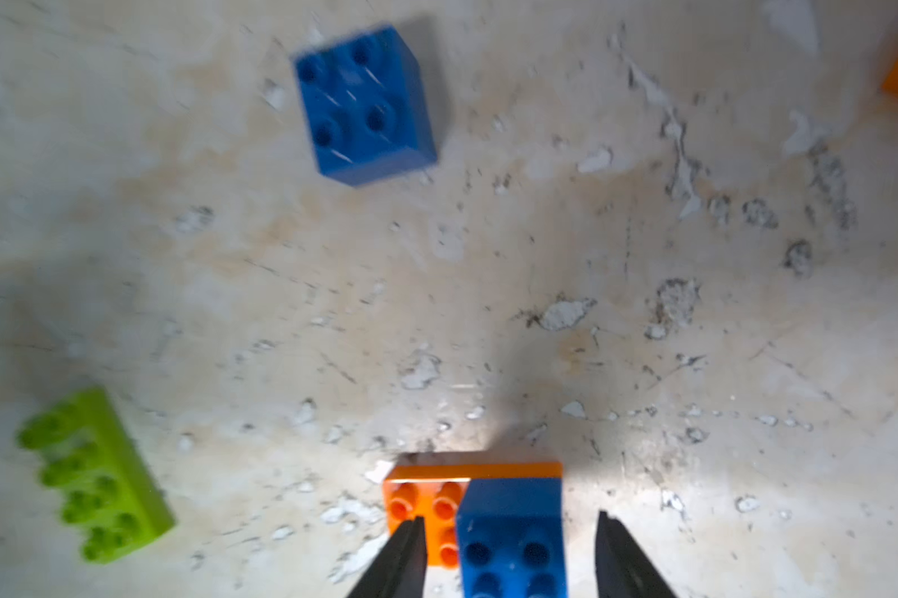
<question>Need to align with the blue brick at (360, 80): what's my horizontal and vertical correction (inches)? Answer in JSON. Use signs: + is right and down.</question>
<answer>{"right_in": -1.5, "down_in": -3.9}</answer>
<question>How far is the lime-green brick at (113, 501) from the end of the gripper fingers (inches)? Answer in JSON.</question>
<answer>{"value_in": 6.5}</answer>
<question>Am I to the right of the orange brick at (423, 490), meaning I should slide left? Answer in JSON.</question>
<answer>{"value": true}</answer>
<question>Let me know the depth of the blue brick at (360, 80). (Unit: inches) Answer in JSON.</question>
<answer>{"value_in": 4.1}</answer>
